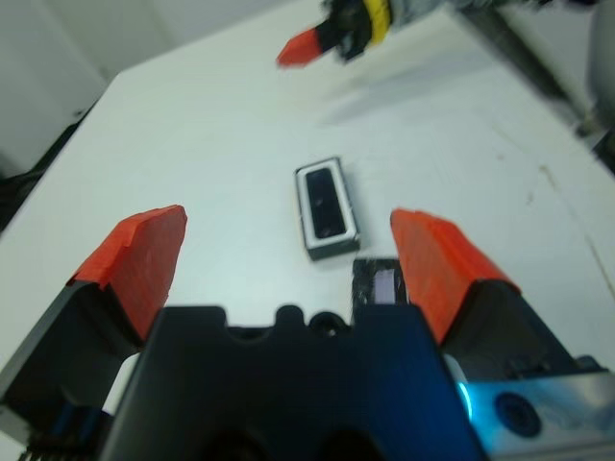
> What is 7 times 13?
7 times 13 is 91.
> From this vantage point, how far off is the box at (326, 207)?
Seen from the camera, the box at (326, 207) lies at a depth of 27 centimetres.
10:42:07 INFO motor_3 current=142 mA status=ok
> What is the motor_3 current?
The motor_3 current is 142 mA.
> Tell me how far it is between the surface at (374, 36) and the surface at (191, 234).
The surface at (191, 234) lies at a distance from the surface at (374, 36) of about 32 centimetres.
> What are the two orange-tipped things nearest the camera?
Gripper fingers
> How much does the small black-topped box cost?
Can't tell from the photo.
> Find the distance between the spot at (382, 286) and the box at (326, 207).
The 3D distance between the spot at (382, 286) and the box at (326, 207) comes to 10 centimetres.
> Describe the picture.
A gripper with orange fingertips reaches over a white table holding a small silver-rimmed box with a black top and a small dark piece, with another orange-tipped device blurred behind.
